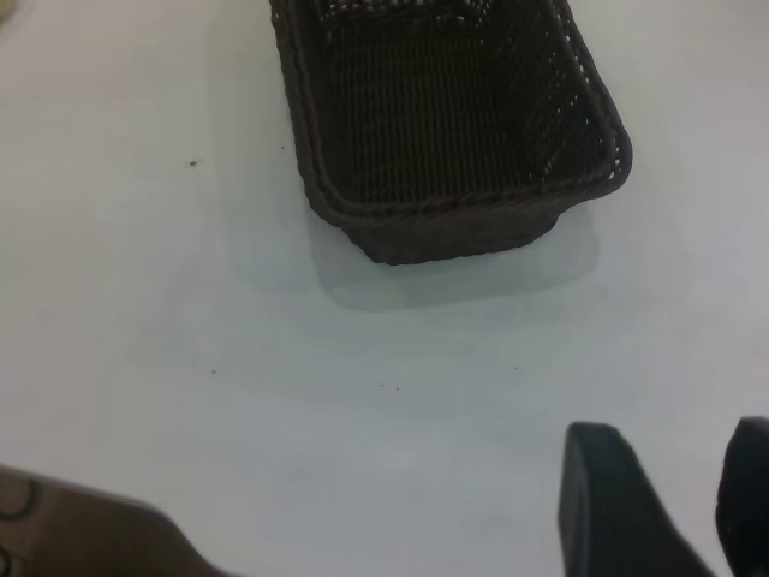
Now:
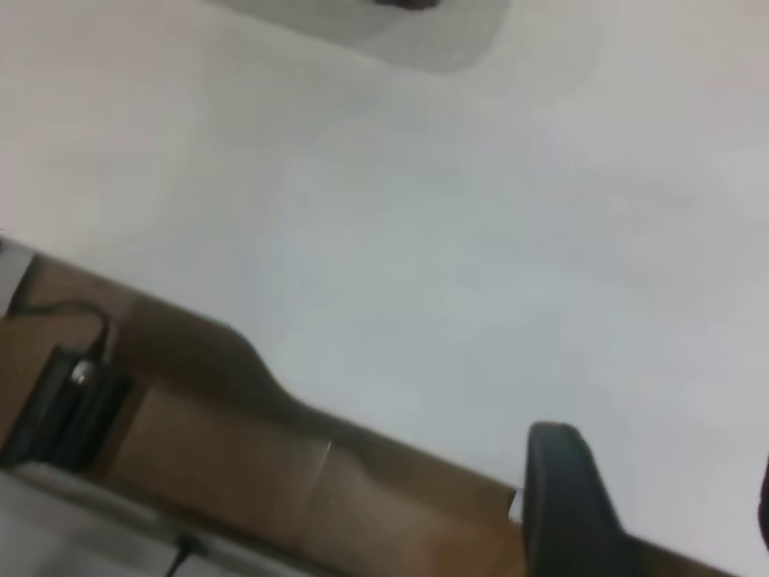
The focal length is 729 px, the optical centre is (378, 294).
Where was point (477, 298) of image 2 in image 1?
[391, 447]
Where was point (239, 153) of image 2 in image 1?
[156, 336]
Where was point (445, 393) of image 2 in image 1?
[369, 543]
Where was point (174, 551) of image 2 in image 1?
out of view
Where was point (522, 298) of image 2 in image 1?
[431, 442]
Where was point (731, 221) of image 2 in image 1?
[602, 357]
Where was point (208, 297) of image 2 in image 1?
[128, 475]
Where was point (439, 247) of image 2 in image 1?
[350, 403]
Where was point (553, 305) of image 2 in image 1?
[460, 446]
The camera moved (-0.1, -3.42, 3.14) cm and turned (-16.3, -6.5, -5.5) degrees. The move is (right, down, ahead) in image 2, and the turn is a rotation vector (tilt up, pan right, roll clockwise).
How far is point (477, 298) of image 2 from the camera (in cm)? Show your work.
Match in image 1: (391, 447)
Lens distortion: small
Corrected for the turn = (391, 447) rotated by (16.3, 6.5, 5.5) degrees = (469, 242)
Parallax in y = 242 - 298 = -56 px
Pixels from centre = 242 - 294 = -52 px
Depth = (focal length · move down - pixels from centre · move ahead) / parallax = (729 · (-3.42) - (-52) · 3.14) / (-56) = (-2493.18 - (-163.28)) / (-56) = -2329.9 / (-56) = 41.6 cm
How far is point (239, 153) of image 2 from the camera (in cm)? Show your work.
Match in image 1: (156, 336)
Lens distortion: small
Corrected for the turn = (156, 336) rotated by (16.3, 6.5, 5.5) degrees = (246, 110)
Parallax in y = 110 - 153 = -43 px
Pixels from centre = 110 - 294 = -184 px
Depth = (focal length · move down - pixels from centre · move ahead) / parallax = (729 · (-3.42) - (-184) · 3.14) / (-43) = (-2493.18 - (-577.76)) / (-43) = -1915.42 / (-43) = 44.5 cm
